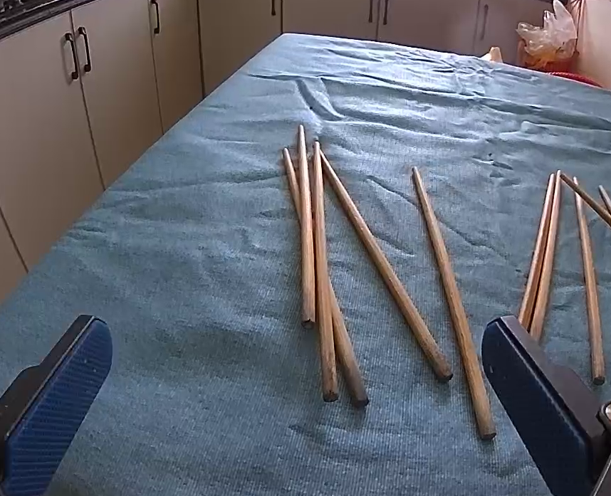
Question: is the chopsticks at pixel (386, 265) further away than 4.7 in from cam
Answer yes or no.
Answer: Yes

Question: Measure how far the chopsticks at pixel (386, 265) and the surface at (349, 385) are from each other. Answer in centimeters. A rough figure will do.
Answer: 9 cm

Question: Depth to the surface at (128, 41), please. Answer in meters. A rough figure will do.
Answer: 1.16 m

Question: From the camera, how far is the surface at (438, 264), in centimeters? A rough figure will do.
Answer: 27 cm

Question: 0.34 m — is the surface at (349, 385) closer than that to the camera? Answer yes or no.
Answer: Yes

